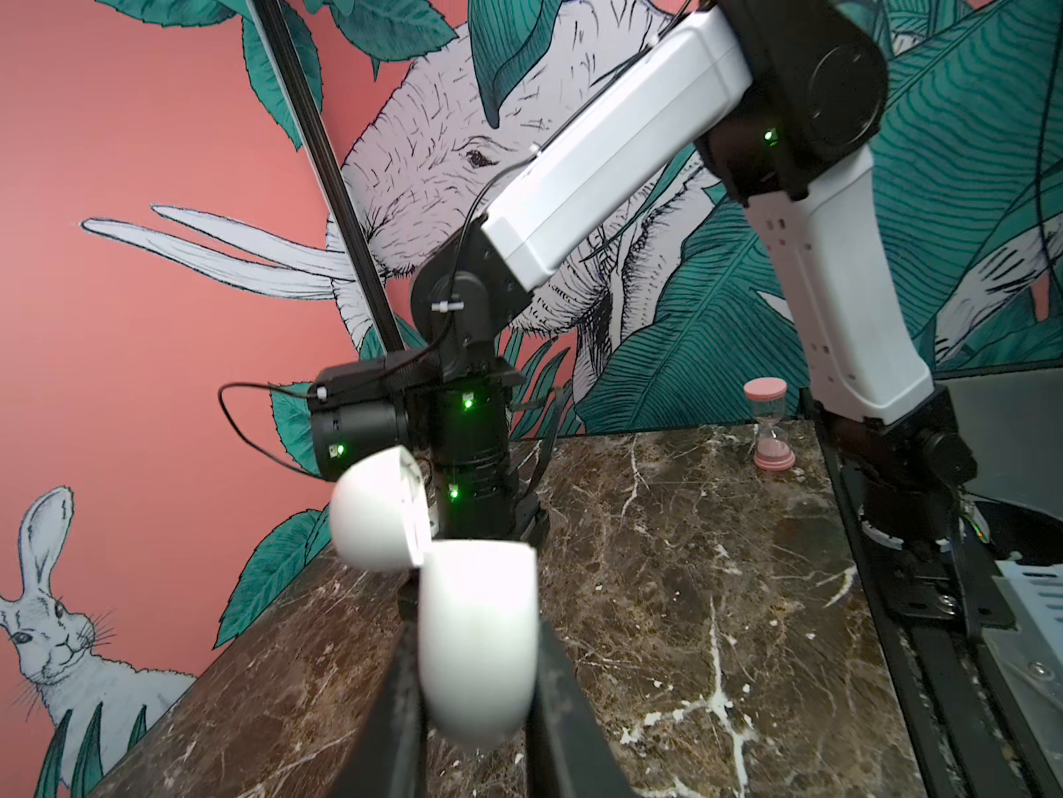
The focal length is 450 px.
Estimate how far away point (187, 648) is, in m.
0.609
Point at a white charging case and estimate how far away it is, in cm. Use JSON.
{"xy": [476, 642], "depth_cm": 6.9}
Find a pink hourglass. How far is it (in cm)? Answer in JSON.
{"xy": [768, 431], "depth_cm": 56.6}
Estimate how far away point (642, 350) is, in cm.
77.3
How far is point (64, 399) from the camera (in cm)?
53.9
